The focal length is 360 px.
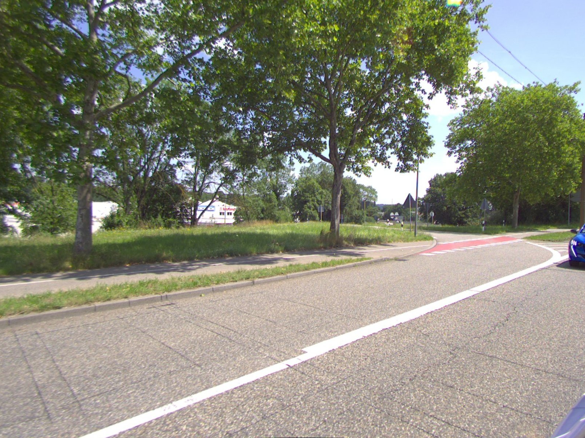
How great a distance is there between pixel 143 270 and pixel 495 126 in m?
36.9

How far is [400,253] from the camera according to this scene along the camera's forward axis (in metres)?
14.1

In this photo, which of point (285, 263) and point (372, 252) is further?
point (372, 252)

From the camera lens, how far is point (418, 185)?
22504 millimetres

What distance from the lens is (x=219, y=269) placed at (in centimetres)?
889

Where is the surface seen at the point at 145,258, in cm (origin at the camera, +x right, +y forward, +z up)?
(-409, 1027, -106)

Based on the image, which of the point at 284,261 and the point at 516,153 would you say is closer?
the point at 284,261

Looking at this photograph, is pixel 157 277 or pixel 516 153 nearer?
pixel 157 277

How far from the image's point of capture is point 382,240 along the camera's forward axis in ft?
59.7

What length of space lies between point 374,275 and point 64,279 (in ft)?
22.6

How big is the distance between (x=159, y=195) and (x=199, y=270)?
3850 cm

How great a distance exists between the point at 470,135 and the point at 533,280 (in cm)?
3294

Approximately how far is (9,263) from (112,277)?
299 centimetres

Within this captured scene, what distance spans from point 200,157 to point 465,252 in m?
12.1

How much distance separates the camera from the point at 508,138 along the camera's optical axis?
31.8 metres

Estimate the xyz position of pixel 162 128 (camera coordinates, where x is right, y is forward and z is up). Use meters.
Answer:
(-3.47, 9.78, 2.33)

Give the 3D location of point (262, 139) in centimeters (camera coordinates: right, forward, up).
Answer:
(-153, 1876, 394)

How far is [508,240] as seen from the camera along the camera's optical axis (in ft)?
68.9

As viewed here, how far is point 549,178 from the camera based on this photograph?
33.3 meters

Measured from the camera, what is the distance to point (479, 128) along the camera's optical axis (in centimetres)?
4222

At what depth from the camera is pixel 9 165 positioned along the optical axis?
2115 cm

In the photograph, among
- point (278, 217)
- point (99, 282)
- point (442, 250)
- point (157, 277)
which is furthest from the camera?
point (278, 217)

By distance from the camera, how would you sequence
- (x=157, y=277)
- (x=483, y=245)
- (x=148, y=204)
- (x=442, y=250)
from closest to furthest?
(x=157, y=277) → (x=442, y=250) → (x=483, y=245) → (x=148, y=204)
